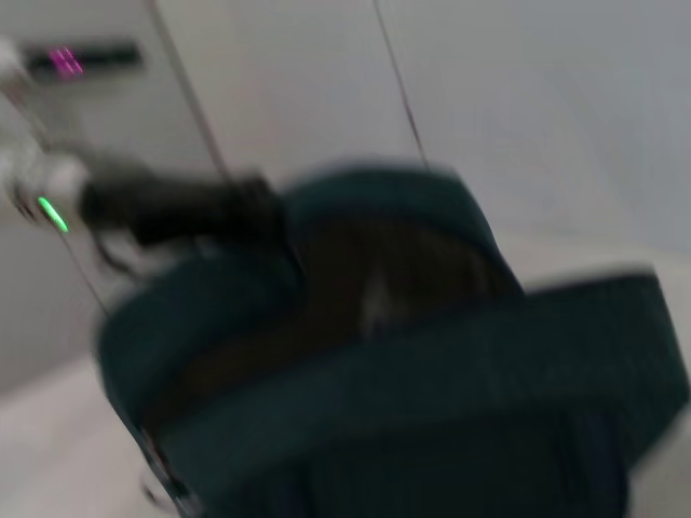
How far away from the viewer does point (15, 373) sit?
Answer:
~148.8cm
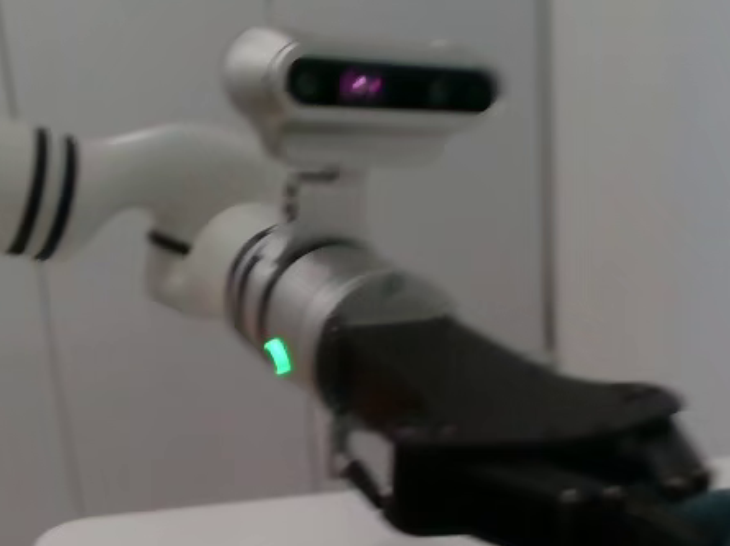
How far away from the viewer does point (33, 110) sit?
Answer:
~142.6cm
